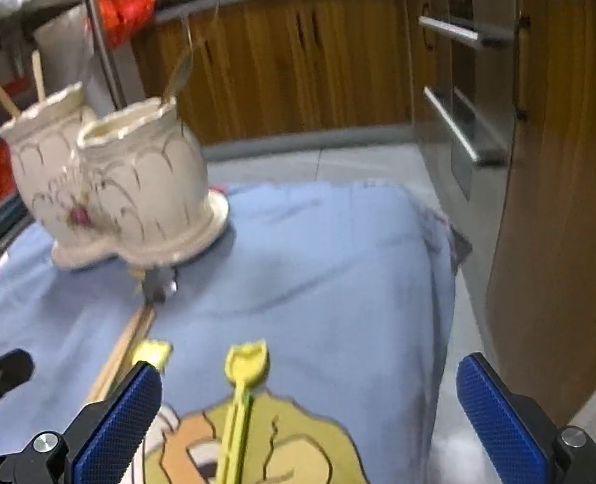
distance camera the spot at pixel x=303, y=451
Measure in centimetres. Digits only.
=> 14.8
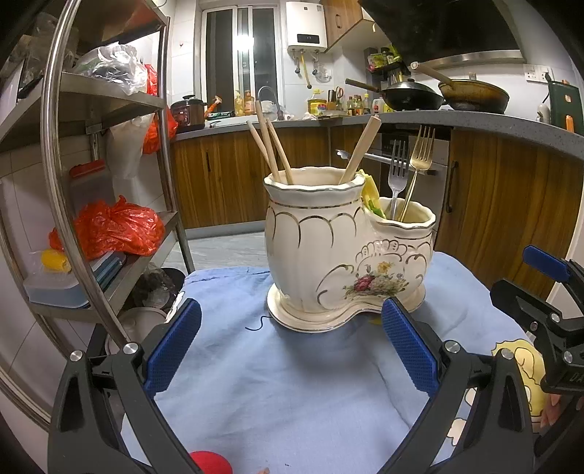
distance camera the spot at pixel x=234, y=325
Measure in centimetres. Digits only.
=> 22.0
